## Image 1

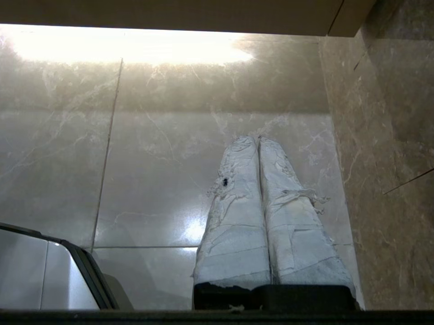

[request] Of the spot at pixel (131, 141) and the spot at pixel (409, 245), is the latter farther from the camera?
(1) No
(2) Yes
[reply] 1
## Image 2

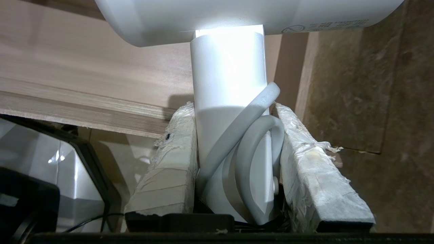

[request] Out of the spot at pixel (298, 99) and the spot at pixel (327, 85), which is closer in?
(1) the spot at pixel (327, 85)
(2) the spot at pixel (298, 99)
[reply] 2
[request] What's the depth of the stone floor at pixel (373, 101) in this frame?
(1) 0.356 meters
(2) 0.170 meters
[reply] 1
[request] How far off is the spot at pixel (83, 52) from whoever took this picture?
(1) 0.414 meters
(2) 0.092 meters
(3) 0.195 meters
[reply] 1
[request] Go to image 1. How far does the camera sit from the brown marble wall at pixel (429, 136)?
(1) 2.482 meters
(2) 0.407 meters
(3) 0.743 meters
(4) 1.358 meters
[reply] 2
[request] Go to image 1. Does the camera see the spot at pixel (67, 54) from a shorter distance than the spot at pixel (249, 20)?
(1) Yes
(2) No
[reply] 2
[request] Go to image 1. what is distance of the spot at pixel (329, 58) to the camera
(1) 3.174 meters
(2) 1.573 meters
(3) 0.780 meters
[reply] 3
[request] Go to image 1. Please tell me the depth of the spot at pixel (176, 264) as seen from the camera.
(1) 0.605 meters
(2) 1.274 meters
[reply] 1
